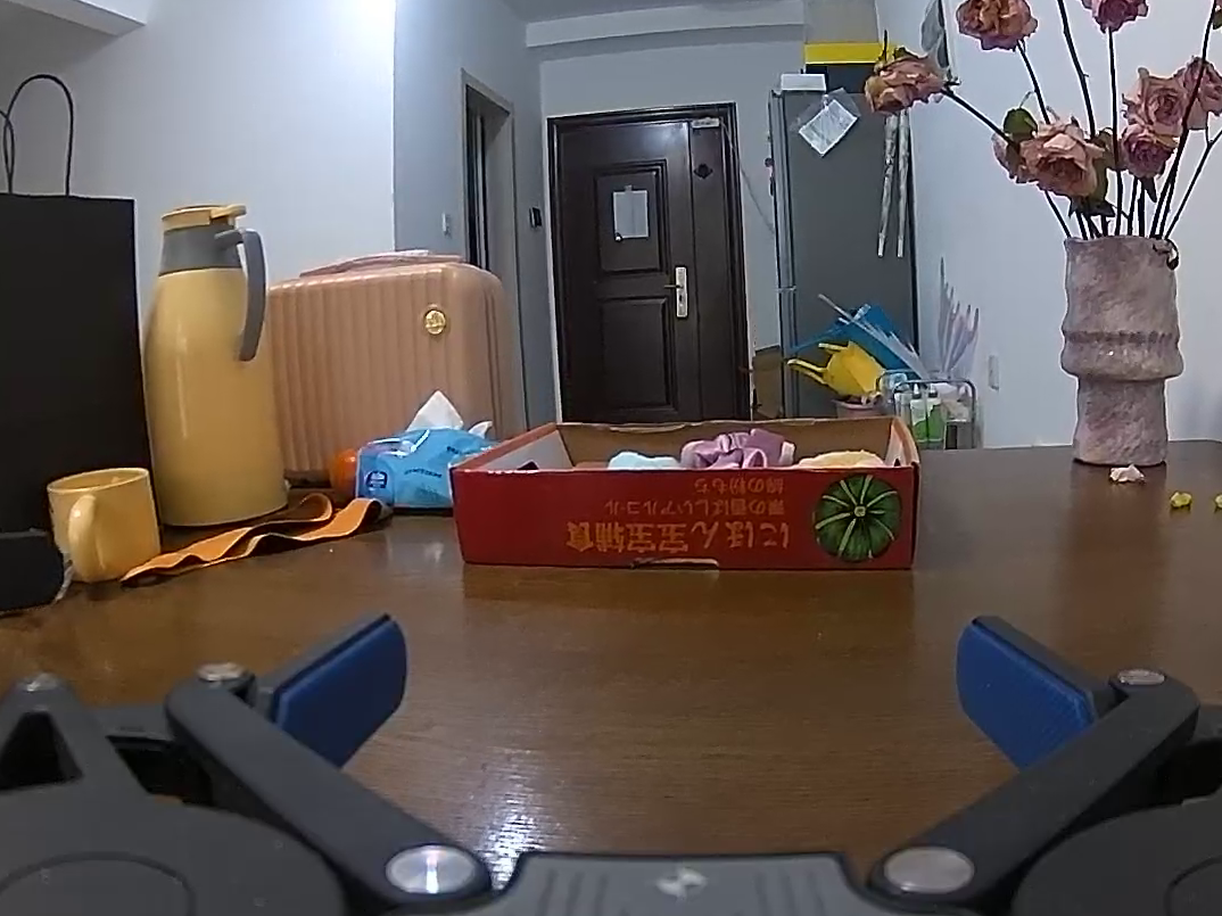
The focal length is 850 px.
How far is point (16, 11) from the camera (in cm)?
278.6
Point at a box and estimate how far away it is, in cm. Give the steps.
Position in the image: (527, 508)
Edges: (453, 493), (917, 493)
Apparent size = 917 - 453 = 464 px
Physical size ≈ 32.2 cm
Depth = focal length × physical size / apparent size = 850 × 32.2 / 464 = 59.0 cm
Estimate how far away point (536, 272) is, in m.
4.942
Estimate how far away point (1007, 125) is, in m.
0.746
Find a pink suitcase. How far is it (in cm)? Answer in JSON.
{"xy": [363, 338], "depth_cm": 87.0}
